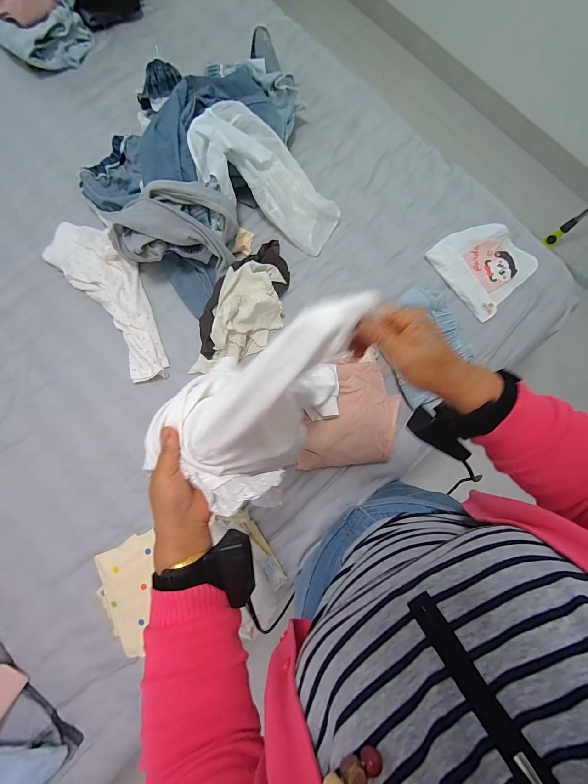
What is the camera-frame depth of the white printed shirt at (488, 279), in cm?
81.7
